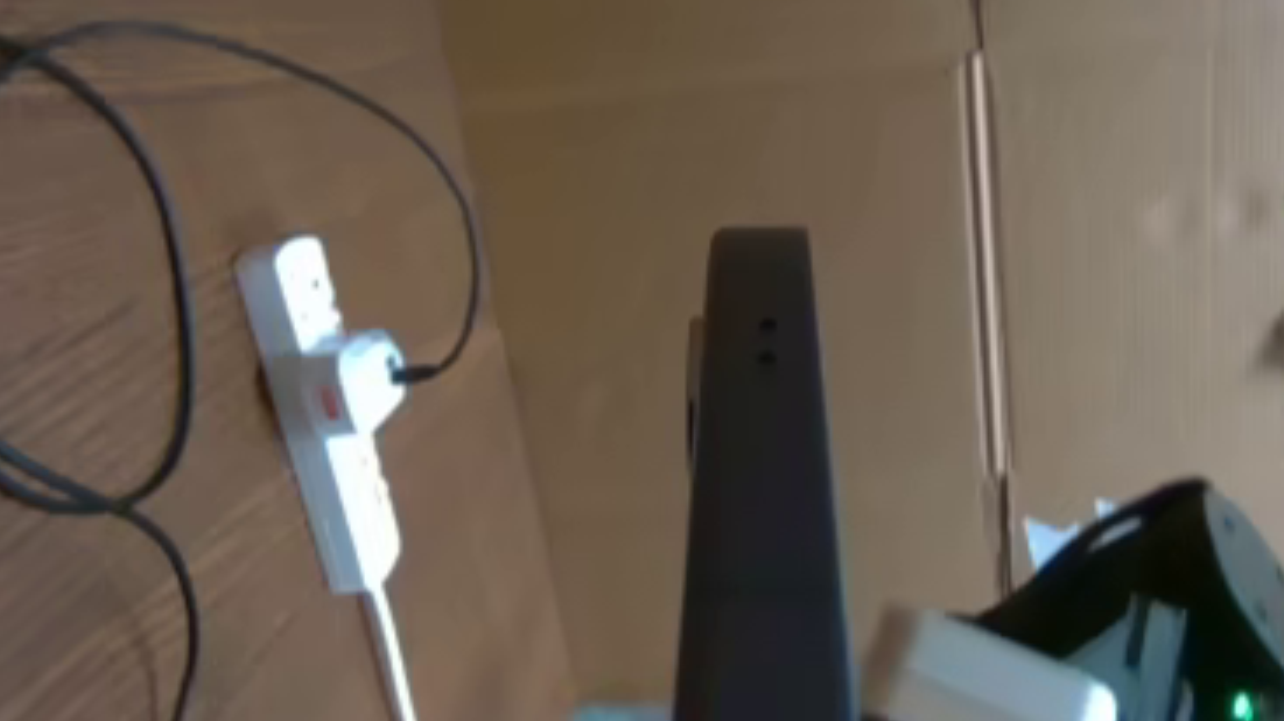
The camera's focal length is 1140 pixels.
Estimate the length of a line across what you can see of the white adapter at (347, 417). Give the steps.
Actual size ~ 20.5 cm
Edges: (296, 238), (391, 568)
Apparent size = sqrt((391 - 296)**2 + (568 - 238)**2) = 343 px
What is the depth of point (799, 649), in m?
0.081
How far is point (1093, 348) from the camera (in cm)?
101.4
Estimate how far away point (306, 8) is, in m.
0.717
